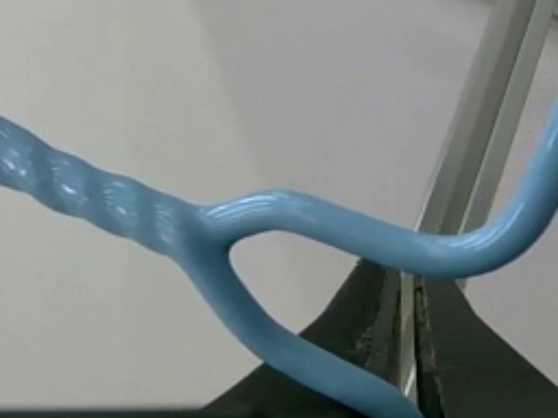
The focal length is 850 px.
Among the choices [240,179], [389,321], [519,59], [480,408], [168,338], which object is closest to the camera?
[480,408]

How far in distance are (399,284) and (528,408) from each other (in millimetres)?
46

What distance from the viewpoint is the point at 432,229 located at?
0.38 meters

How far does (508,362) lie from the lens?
0.301ft

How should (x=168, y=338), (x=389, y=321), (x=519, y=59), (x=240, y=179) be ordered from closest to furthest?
1. (x=389, y=321)
2. (x=519, y=59)
3. (x=168, y=338)
4. (x=240, y=179)

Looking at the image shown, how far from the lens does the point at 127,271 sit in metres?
0.72

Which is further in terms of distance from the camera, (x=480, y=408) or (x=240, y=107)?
(x=240, y=107)

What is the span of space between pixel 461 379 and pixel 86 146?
0.70 m

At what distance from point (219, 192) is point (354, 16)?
0.745ft

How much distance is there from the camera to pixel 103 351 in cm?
69.3

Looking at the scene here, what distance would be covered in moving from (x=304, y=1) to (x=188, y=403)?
394mm

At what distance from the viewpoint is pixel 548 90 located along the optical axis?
798 mm

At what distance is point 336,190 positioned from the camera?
2.472ft

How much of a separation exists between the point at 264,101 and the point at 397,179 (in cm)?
14.2

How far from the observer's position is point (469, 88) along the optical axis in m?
0.41

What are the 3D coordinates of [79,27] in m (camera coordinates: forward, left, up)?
(0.806, 0.181, 0.168)

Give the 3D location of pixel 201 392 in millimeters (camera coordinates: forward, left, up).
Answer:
(683, 58, -142)

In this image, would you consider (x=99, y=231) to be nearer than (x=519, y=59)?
No

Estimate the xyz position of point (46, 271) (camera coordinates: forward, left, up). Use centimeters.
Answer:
(71.7, 18.3, -4.9)

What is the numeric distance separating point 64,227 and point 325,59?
27.9cm

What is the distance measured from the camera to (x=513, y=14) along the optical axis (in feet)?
1.42

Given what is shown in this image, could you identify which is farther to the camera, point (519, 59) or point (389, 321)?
point (519, 59)

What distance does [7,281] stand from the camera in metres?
0.71
